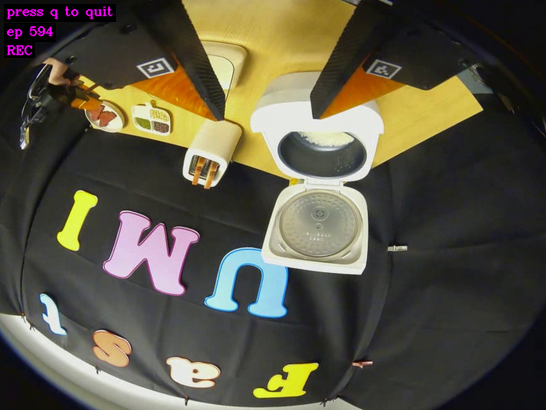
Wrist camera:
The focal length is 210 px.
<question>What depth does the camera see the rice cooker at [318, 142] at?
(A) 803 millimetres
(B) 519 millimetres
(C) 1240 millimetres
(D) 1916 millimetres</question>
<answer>(B) 519 millimetres</answer>
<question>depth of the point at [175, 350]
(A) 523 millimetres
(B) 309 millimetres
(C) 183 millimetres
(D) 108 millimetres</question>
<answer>(A) 523 millimetres</answer>
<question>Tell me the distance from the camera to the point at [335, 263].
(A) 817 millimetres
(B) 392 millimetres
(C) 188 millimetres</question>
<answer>(B) 392 millimetres</answer>
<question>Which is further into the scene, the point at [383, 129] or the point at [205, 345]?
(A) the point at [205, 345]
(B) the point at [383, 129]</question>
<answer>(A) the point at [205, 345]</answer>
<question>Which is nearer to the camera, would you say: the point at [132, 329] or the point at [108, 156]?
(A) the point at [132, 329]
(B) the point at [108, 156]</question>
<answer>(A) the point at [132, 329]</answer>
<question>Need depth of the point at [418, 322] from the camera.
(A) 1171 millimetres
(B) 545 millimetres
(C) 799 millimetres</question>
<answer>(B) 545 millimetres</answer>
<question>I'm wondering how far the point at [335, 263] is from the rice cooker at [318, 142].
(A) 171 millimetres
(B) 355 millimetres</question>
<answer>(B) 355 millimetres</answer>
